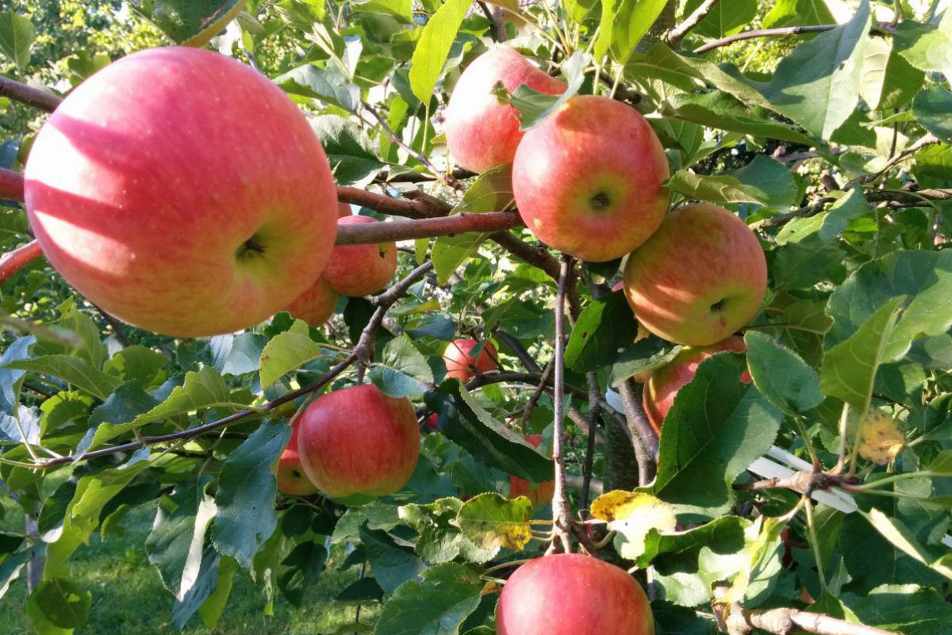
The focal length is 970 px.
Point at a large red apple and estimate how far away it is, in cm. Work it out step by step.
Location: (182, 192)
Endpoints: (36, 138), (330, 249)
Size in the image = √((330 − 36)² + (249 − 138)²) = 314 px
Actual size ≈ 9.0 cm
Depth = focal length × actual size / size in the image = 970 × 9.0 / 314 = 27.8 cm
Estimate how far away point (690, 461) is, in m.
0.359
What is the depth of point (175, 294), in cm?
28.0
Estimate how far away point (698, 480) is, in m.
0.358
